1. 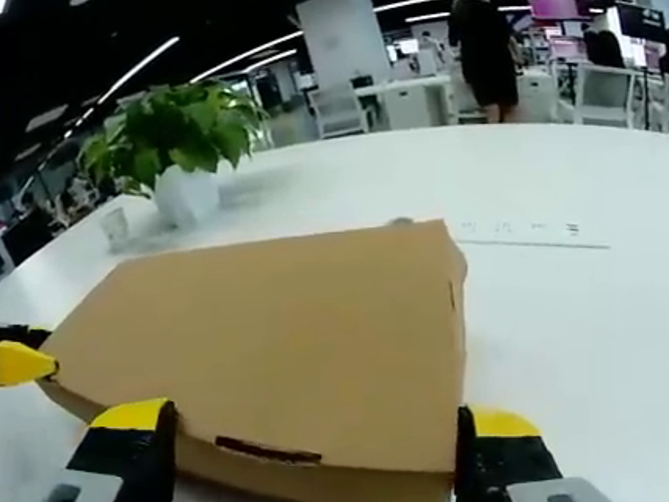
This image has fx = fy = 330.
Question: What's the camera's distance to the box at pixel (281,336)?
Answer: The box at pixel (281,336) has a depth from the camera of 13.4 centimeters.

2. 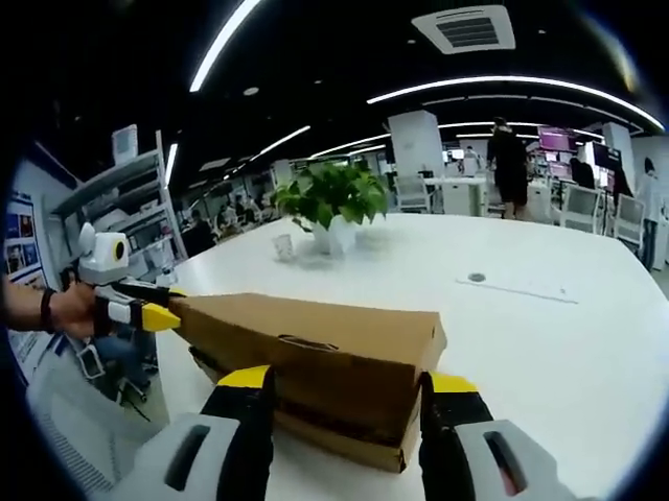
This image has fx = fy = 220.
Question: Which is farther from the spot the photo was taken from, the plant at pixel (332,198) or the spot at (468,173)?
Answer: Between the plant at pixel (332,198) and the spot at (468,173), the more distant from the lens is the spot at (468,173).

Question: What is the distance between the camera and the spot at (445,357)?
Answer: Relative to the camera, the spot at (445,357) sits at a depth of 26.7 centimeters.

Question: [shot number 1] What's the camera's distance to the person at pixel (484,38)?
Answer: The distance from the camera to the person at pixel (484,38) comes out to 194.9 centimeters.

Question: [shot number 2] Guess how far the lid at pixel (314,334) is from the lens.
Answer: The distance from the camera to the lid at pixel (314,334) comes out to 12.1 centimeters.

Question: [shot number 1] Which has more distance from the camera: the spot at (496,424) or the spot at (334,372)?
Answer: Of the spot at (334,372) and the spot at (496,424), the more distant from the viewpoint is the spot at (334,372).

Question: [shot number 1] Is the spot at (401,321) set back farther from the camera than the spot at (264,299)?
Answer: No

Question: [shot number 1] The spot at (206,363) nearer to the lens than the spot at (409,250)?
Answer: Yes

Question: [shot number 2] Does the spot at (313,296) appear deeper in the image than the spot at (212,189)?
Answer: No

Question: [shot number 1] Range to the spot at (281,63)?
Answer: The spot at (281,63) lies at roughly 522.0 centimeters from the camera.

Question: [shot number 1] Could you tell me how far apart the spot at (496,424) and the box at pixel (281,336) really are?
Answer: The straight-line distance between the spot at (496,424) and the box at pixel (281,336) is 9.0 centimeters.

